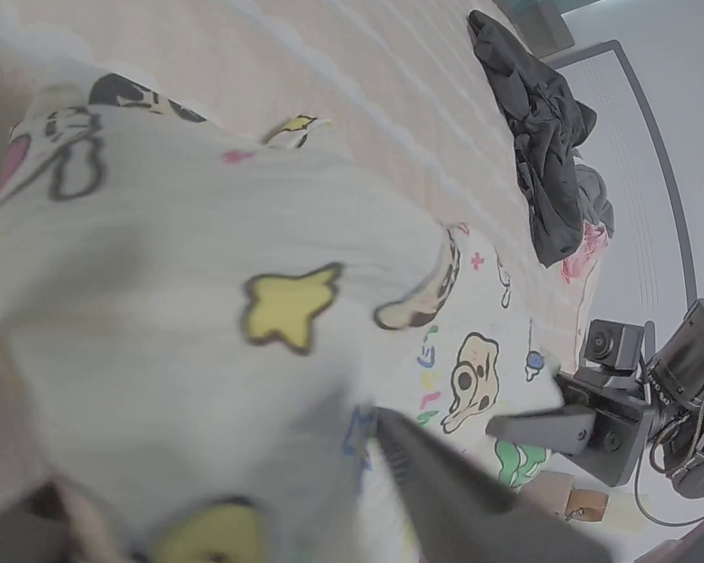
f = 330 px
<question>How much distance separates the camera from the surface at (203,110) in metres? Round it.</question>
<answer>0.11 m.</answer>
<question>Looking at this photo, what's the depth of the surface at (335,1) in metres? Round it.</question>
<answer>0.19 m.</answer>
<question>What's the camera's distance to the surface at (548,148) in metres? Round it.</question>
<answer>0.54 m.</answer>
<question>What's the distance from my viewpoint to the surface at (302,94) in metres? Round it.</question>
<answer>0.15 m.</answer>
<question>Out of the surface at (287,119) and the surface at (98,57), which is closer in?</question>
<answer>The surface at (98,57).</answer>
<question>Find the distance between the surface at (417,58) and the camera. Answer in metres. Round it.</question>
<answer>0.28 m.</answer>
